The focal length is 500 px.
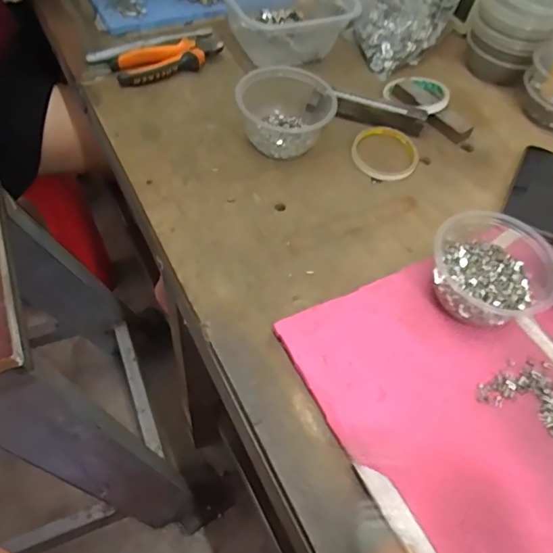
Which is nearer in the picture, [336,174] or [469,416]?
[469,416]

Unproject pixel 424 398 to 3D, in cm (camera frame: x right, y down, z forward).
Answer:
(13.0, 10.7, 44.1)

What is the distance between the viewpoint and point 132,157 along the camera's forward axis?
589 millimetres

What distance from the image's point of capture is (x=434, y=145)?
0.640m

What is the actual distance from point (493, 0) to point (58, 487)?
113.3 centimetres

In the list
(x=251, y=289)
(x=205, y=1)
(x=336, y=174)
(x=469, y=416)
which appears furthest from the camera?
(x=205, y=1)

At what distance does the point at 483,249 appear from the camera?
0.499 metres

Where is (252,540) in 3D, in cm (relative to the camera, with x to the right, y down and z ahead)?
(-4.7, 51.8, 98.5)

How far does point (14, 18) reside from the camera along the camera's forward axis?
0.822m

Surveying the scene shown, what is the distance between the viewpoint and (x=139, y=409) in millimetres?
949

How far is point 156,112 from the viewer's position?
2.047ft

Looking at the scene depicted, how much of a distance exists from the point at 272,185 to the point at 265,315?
0.172m

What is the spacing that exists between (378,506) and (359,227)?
0.293 meters

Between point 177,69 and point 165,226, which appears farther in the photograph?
point 177,69

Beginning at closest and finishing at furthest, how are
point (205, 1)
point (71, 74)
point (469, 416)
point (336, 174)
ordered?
point (469, 416)
point (336, 174)
point (71, 74)
point (205, 1)

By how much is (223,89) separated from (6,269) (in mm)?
341

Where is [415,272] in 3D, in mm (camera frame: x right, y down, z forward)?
(143, -4, 518)

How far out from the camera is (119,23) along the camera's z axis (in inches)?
27.32

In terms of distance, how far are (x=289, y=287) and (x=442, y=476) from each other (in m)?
0.217

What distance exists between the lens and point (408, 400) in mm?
439

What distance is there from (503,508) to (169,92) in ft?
1.918

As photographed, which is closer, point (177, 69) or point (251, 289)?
point (251, 289)

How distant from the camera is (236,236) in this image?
20.89 inches
